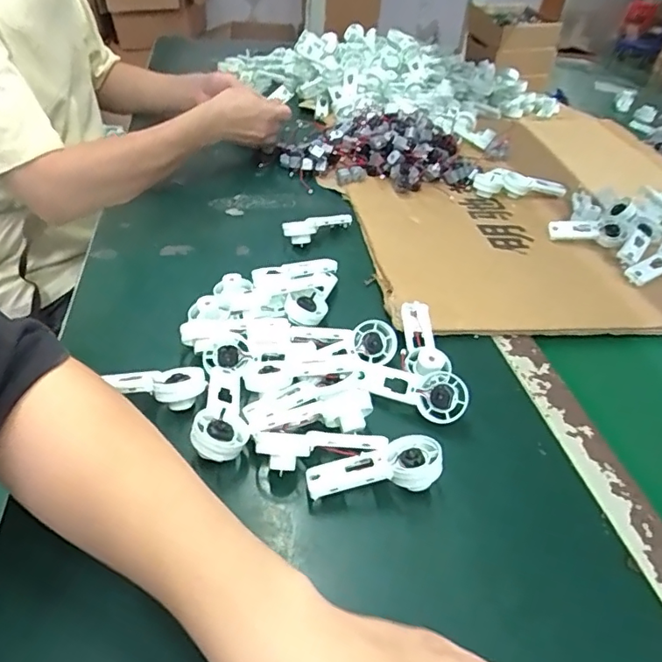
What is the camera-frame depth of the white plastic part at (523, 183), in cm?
74.4
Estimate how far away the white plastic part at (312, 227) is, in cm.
64.2
